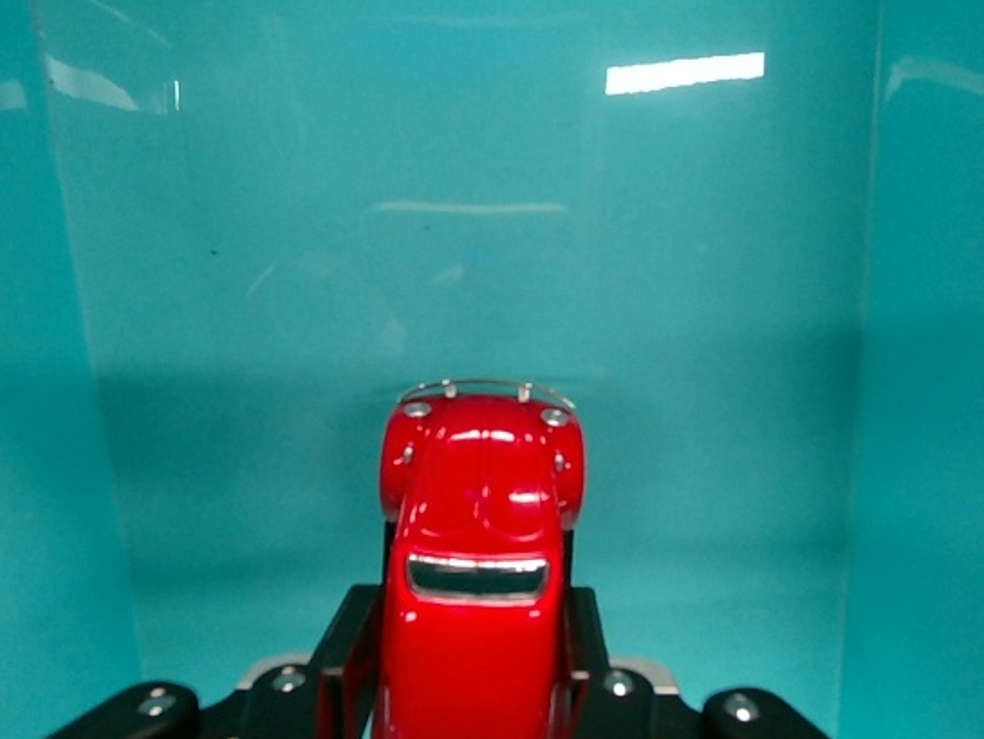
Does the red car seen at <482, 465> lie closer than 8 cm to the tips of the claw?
yep

